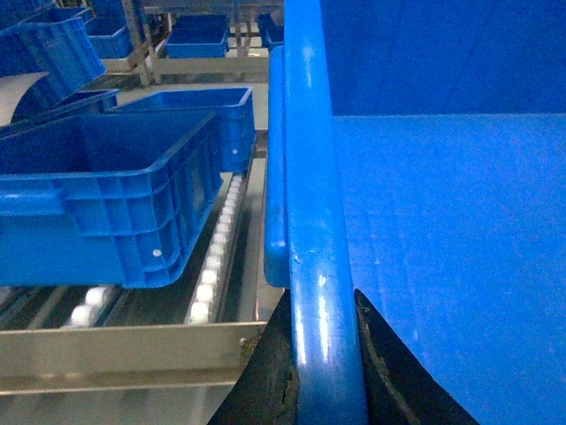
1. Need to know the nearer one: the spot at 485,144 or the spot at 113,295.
the spot at 485,144
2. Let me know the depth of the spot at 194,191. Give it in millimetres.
580 mm
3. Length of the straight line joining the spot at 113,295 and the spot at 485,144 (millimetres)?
499 mm
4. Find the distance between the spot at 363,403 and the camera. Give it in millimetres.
76 mm
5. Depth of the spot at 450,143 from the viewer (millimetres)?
311 mm
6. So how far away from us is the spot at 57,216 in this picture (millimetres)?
432 mm
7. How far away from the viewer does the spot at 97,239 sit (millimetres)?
453 mm
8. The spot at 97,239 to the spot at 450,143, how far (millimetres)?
422 mm
